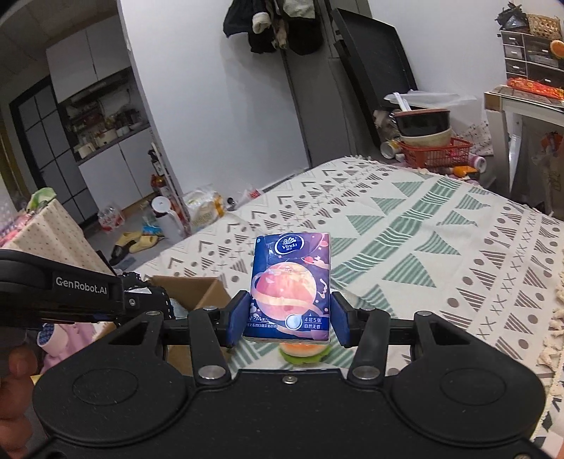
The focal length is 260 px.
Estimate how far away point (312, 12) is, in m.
0.971
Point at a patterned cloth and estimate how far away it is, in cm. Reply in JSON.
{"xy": [416, 241], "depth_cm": 40.8}
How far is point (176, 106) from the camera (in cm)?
125.9
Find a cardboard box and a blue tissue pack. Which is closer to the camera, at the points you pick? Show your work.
Cardboard box: at (192, 292), depth ≈ 35.4 cm
Blue tissue pack: at (292, 263), depth ≈ 14.6 cm
Compare the depths: 14.6 < 35.4
Answer: blue tissue pack
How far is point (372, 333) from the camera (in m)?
0.077
